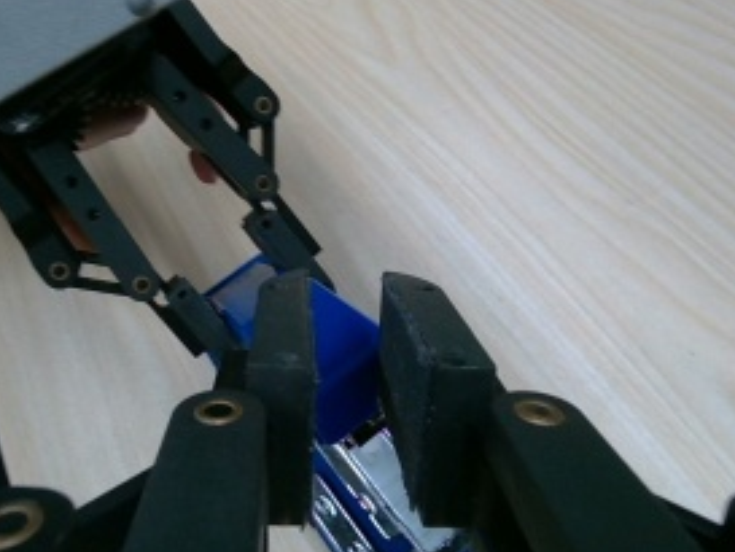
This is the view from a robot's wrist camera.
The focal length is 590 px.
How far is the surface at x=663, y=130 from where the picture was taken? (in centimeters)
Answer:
27.3
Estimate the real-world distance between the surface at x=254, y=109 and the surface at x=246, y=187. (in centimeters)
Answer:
2.3
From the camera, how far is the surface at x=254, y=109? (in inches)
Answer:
6.6
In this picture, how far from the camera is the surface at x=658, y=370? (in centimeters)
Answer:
22.4
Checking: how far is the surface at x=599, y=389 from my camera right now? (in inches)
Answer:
8.7
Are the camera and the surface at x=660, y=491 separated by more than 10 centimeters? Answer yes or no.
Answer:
yes
